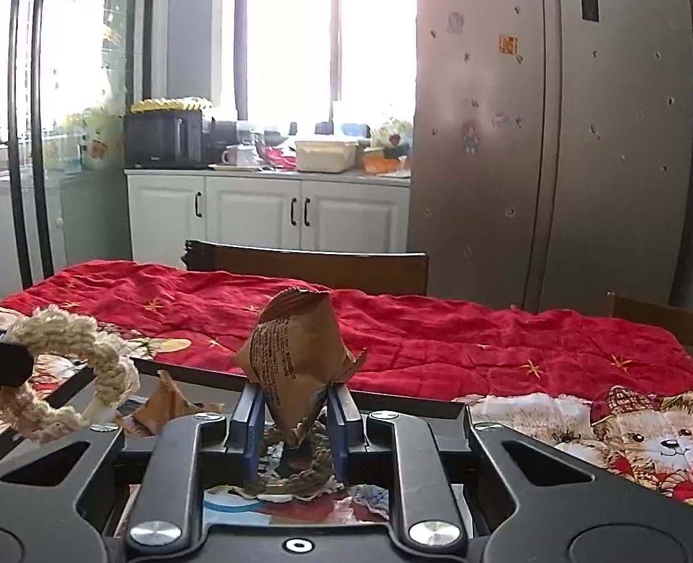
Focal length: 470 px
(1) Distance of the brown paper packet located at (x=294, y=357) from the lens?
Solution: Approximately 142 mm.
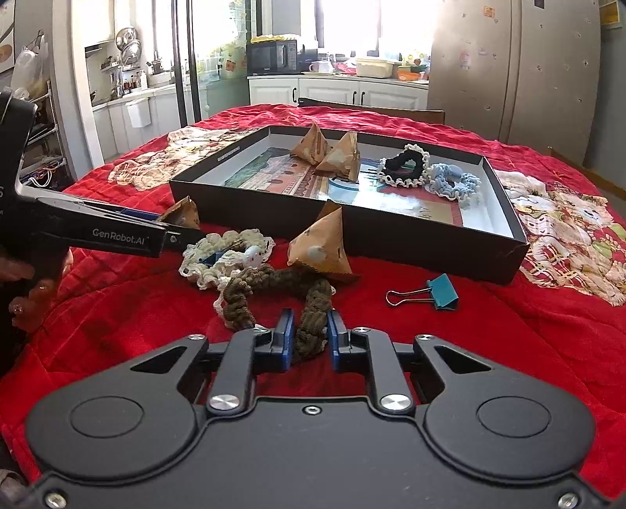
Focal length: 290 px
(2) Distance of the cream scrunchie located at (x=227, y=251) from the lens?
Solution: Approximately 200 mm.
